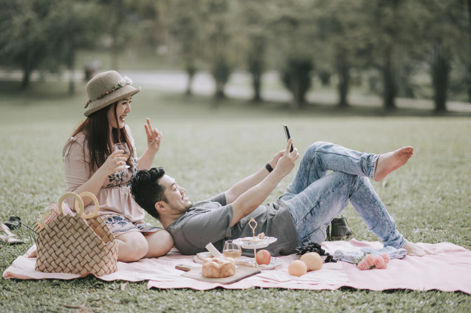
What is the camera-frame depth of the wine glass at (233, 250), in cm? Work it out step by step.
Opposite edges: (222, 250), (241, 250)
True size across the view ≈ 14.4 cm
Size in the image = 241 − 222 = 19 px
Focal length ≈ 460 px
Depth = focal length × true size ÷ size in the image = 460 × 14.4 ÷ 19 = 348.6 cm
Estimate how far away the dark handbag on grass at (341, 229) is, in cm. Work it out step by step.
Opposite edges: (326, 231), (352, 231)
True size across the view ≈ 26.8 cm
Size in the image = 352 − 326 = 26 px
Depth = focal length × true size ÷ size in the image = 460 × 26.8 ÷ 26 = 474.2 cm
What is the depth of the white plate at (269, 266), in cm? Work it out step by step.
Opposite edges: (248, 263), (282, 261)
True size across the view ≈ 27.0 cm
Size in the image = √((282 − 248)² + (263 − 261)²) = 34 px
Depth = focal length × true size ÷ size in the image = 460 × 27.0 ÷ 34 = 365.3 cm
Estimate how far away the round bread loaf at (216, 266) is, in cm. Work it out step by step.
Opposite edges: (201, 268), (236, 268)
True size across the view ≈ 25.6 cm
Size in the image = 236 − 201 = 35 px
Depth = focal length × true size ÷ size in the image = 460 × 25.6 ÷ 35 = 336.5 cm
